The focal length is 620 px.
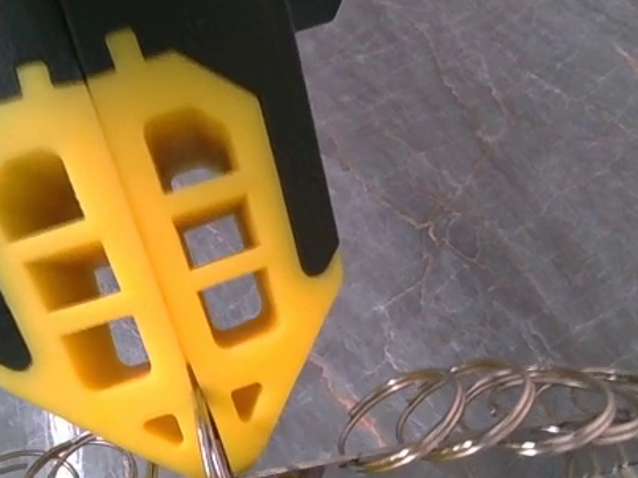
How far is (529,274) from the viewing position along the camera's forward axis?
1.051 feet

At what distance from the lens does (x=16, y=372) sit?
0.270 ft

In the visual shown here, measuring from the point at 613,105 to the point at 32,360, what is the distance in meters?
0.364

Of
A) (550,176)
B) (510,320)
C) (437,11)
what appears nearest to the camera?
(510,320)

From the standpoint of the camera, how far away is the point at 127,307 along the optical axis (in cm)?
8.4

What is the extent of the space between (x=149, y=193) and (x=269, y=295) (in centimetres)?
2.4

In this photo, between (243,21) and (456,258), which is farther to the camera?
(456,258)

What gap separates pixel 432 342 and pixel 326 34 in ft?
0.699

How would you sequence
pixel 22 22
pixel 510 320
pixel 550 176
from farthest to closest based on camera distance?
pixel 550 176 → pixel 510 320 → pixel 22 22

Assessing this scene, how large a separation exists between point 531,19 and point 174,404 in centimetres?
38.4

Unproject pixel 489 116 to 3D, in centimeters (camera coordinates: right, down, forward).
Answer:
(9.6, -6.9, 36.9)

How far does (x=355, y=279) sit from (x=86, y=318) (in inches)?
9.59

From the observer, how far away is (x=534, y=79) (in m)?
0.381

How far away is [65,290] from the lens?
3.46 inches

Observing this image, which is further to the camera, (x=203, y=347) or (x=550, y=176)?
(x=550, y=176)

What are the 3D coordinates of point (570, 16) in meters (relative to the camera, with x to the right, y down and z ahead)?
(0.153, -0.135, 0.405)

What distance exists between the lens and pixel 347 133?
1.201ft

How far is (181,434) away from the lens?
0.308ft

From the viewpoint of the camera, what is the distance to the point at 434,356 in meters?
0.300

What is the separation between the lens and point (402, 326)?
0.308m

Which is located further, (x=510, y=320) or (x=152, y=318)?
(x=510, y=320)

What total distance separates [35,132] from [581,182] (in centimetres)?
32.2

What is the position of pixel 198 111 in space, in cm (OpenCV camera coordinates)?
(-1.6, -1.7, 8.1)
